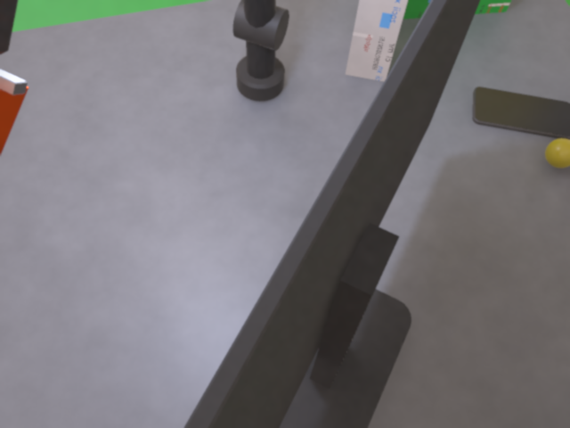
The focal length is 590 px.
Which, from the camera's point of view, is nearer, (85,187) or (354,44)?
(85,187)

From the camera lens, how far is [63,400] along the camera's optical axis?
25.50 inches

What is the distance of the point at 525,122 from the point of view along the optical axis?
871 millimetres

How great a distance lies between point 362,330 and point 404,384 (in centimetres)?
7.6

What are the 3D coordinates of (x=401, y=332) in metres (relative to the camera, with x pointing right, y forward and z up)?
(0.137, 0.696, -0.139)

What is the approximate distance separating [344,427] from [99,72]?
616 mm

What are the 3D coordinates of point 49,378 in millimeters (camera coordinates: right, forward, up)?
(-263, 659, -184)

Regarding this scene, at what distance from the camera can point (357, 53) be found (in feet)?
2.86

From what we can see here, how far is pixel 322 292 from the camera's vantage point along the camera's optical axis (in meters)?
0.35

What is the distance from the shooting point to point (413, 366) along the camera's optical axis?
2.250 ft

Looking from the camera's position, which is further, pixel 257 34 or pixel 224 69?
pixel 224 69

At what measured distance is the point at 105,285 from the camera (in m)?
0.72

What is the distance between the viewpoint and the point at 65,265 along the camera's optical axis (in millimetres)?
729

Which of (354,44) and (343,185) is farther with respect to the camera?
(354,44)

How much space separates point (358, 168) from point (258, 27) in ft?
1.85

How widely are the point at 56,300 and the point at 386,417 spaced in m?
0.41

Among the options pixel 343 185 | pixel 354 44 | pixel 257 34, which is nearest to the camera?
pixel 343 185

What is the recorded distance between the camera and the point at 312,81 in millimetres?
903

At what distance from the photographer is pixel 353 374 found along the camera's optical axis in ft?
2.19

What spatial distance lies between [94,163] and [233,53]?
28.1cm

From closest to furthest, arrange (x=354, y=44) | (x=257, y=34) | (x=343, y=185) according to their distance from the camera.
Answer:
1. (x=343, y=185)
2. (x=257, y=34)
3. (x=354, y=44)

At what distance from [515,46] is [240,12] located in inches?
18.67

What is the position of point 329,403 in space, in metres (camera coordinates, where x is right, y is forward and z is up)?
(0.049, 0.650, -0.209)
